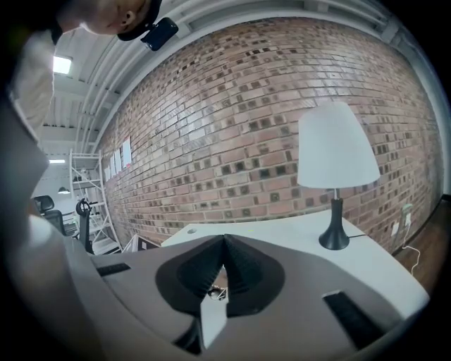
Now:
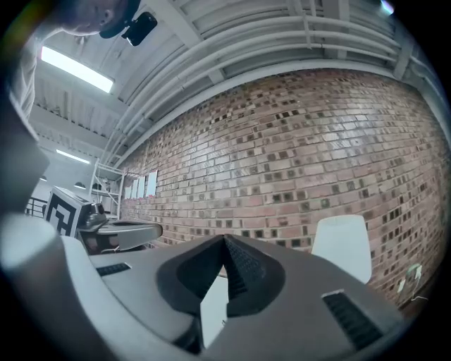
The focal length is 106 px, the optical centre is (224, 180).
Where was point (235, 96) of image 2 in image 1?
[203, 44]
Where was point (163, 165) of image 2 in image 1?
[134, 129]
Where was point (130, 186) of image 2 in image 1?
[108, 166]
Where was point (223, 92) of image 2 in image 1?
[190, 43]
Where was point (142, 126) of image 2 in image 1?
[109, 101]
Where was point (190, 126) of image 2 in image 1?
[157, 81]
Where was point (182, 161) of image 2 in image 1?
[153, 117]
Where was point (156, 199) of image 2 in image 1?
[133, 166]
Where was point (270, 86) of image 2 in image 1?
[240, 31]
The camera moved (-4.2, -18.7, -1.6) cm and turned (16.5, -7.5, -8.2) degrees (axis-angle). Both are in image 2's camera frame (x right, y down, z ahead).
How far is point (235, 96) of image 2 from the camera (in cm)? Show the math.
Match in image 1: (203, 44)
Lens distortion: too large to triangulate
Depth by eye ≈ 81.3 cm
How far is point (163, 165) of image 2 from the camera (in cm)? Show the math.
Match in image 1: (134, 129)
Lens distortion: too large to triangulate
Depth by eye ≈ 102.5 cm
